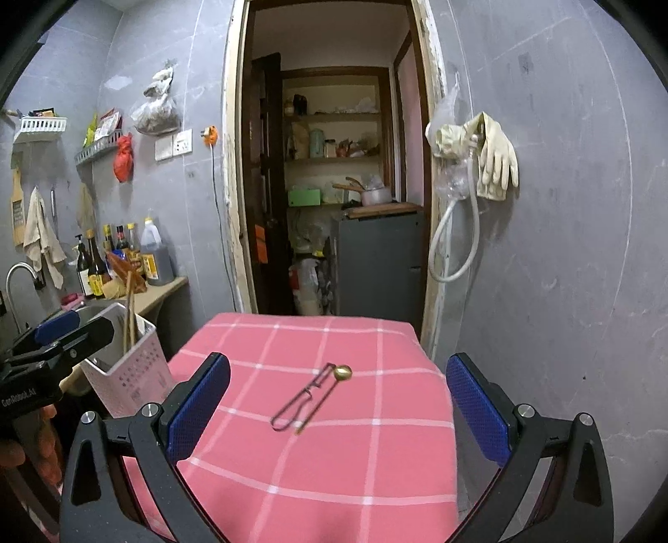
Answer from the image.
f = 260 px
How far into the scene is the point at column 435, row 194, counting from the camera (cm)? about 81.5 centimetres
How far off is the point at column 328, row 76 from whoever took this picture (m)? about 1.626 metres
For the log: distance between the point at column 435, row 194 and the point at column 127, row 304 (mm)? about 903 millimetres
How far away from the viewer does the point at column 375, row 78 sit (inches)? about 64.7 inches
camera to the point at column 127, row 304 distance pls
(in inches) about 10.9 inches
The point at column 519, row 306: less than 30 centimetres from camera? no
